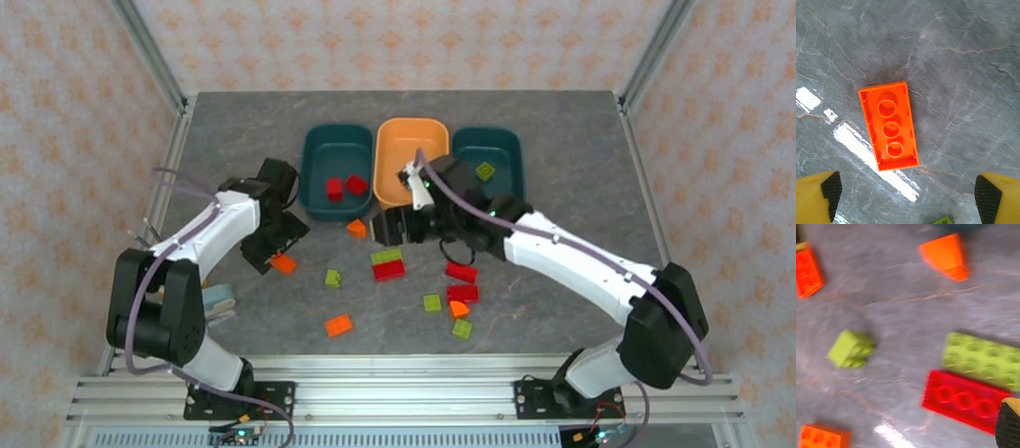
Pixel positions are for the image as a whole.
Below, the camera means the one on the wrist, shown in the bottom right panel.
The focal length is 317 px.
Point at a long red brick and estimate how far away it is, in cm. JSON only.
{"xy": [967, 400], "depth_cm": 24.3}
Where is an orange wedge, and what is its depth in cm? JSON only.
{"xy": [945, 256], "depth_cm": 26.3}
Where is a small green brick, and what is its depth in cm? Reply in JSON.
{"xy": [850, 349], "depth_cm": 29.1}
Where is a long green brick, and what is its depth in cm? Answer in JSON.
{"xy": [987, 360], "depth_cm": 25.0}
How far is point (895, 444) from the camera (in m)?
0.28
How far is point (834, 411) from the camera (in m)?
0.32
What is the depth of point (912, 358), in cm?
29.3
